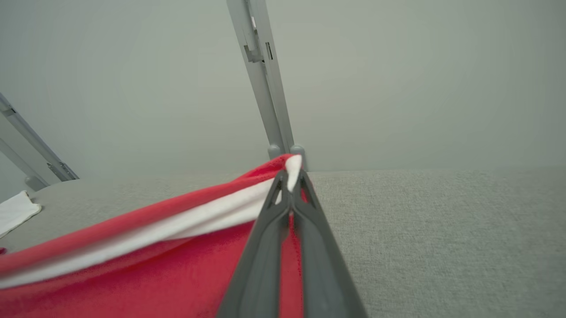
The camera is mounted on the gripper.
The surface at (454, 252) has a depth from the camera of 18 cm.
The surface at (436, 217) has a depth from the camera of 21 cm.
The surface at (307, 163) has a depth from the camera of 62 cm.
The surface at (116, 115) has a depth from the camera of 69 cm.
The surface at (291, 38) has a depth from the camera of 44 cm.
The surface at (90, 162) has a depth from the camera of 89 cm.
